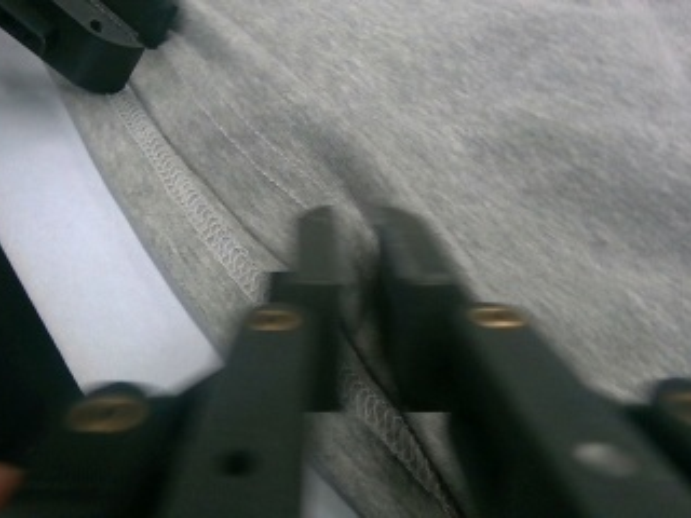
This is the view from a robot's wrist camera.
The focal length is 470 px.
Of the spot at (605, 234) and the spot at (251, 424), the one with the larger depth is the spot at (605, 234).
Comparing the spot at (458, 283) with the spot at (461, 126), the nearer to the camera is the spot at (458, 283).
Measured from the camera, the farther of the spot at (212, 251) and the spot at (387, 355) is the spot at (212, 251).
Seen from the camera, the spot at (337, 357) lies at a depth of 7.8 centimetres.
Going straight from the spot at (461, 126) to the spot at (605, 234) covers 4.7 centimetres.
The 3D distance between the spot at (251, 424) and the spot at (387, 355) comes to 3.8 centimetres.
